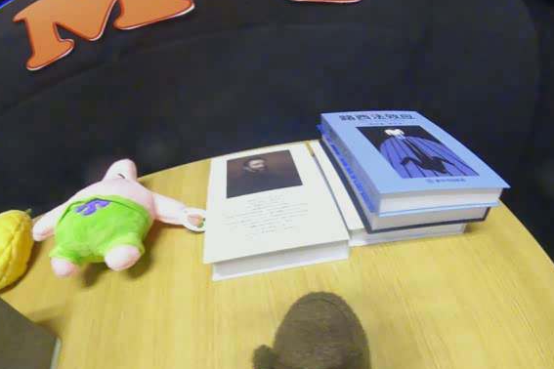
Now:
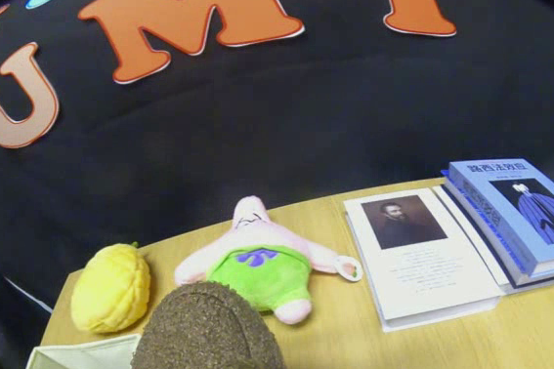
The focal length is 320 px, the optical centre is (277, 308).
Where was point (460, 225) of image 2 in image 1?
[324, 173]
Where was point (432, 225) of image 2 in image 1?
[290, 175]
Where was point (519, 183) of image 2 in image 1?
[395, 128]
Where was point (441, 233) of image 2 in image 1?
[297, 181]
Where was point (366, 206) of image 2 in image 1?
[232, 161]
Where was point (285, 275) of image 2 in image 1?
[114, 223]
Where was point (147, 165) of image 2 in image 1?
[48, 138]
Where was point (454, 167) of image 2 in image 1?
[325, 118]
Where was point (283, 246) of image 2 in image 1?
[118, 196]
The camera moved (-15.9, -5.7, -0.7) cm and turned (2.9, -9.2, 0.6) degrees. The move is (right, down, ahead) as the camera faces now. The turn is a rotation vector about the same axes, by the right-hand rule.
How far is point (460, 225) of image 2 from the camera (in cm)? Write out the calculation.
In image 1: (324, 173)
Lens distortion: too large to triangulate
Depth by eye: about 44.4 cm
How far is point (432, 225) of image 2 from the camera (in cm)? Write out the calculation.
In image 1: (290, 175)
Lens distortion: too large to triangulate
Depth by eye: about 45.5 cm
